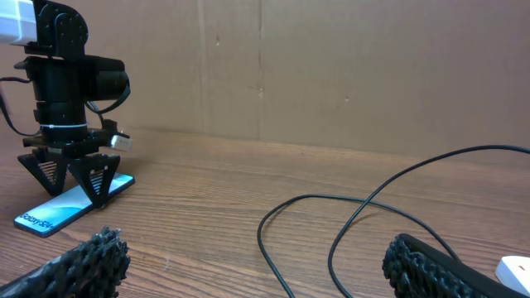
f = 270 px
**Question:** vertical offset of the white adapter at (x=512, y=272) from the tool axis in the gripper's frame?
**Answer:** 160 mm down

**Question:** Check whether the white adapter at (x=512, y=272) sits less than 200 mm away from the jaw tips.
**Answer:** No

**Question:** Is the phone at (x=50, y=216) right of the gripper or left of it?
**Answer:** Left

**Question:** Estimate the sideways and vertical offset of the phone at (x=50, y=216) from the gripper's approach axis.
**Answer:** 306 mm left; 177 mm down

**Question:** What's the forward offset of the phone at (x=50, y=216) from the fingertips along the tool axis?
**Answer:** About 232 mm

